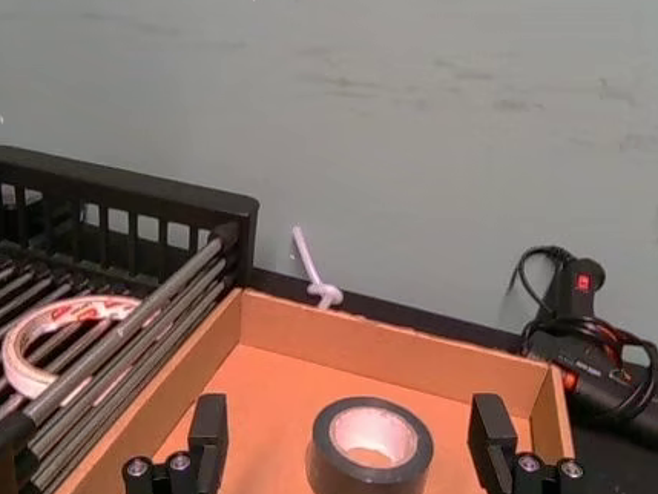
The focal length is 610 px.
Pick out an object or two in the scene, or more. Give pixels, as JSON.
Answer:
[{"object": "silver tape", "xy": [367, 457]}]

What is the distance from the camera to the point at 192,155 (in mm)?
492

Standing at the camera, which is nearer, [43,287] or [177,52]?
[43,287]

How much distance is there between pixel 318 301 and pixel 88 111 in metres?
0.256

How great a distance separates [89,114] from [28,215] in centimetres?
10.8

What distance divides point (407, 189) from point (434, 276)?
2.82 inches

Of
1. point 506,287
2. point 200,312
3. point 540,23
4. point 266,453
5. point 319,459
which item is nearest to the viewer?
point 319,459

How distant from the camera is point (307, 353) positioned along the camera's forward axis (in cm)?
38.7

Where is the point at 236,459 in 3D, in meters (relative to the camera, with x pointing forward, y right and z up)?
(0.306, -0.046, -0.107)

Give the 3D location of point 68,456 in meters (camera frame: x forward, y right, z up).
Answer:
(0.239, -0.103, -0.083)

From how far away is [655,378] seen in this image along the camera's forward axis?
1.127ft

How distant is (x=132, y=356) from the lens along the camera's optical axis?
10.94 inches

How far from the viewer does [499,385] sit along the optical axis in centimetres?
35.8

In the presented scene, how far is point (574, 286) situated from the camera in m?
0.395

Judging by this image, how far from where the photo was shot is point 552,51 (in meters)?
0.384

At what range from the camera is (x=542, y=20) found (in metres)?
0.379

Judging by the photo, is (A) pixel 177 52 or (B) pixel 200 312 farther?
(A) pixel 177 52

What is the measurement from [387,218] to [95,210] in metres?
0.253
